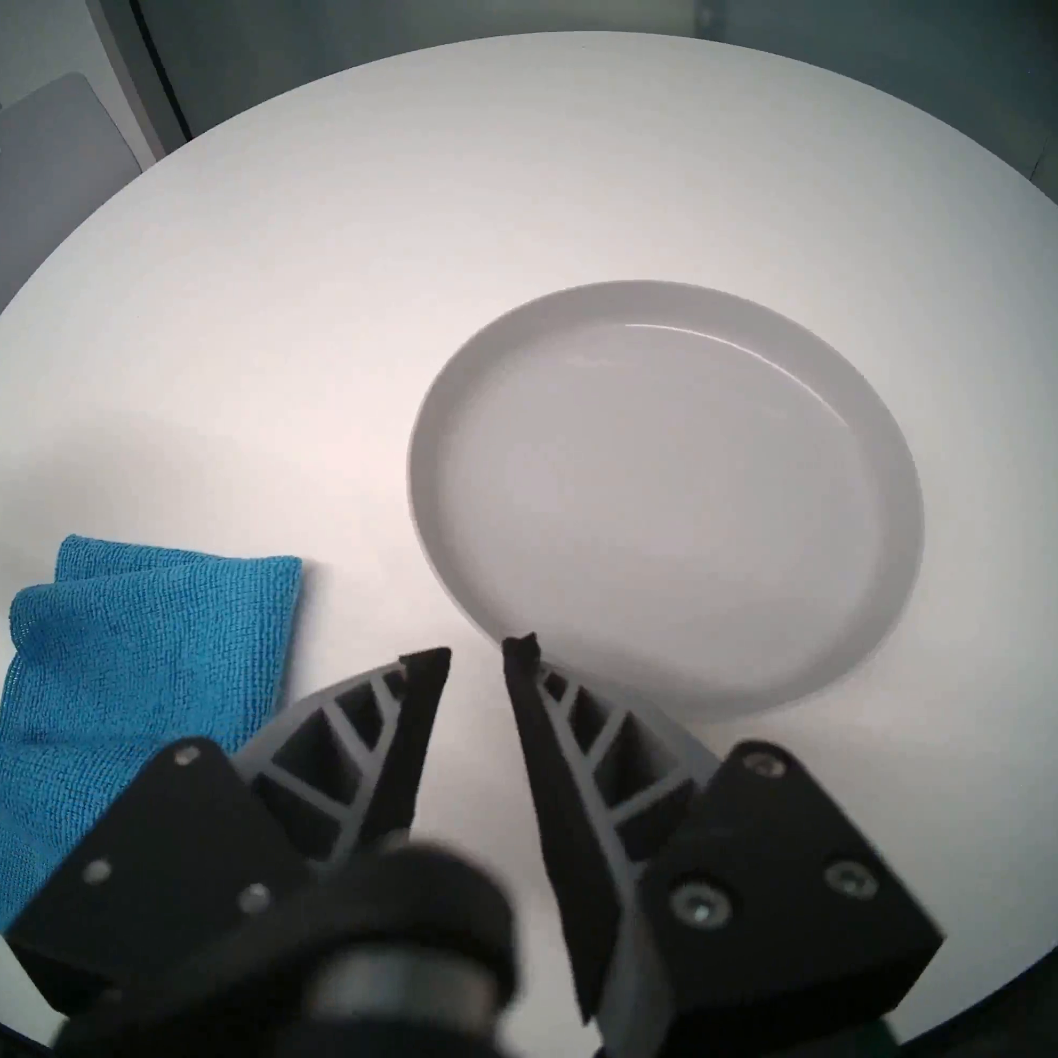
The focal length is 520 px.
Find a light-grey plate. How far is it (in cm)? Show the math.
Position in the image: (663, 489)
Edge pixels: (413, 430), (920, 558)
Span in pixels = √((920 - 413)² + (558 - 430)²) = 523 px
Real span ≈ 18.6 cm
Depth = focal length · real span / span in pixels = 520 · 18.6 / 523 = 18.5 cm
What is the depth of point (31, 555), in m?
0.210
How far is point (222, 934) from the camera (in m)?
0.045
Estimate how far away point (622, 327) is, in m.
0.236
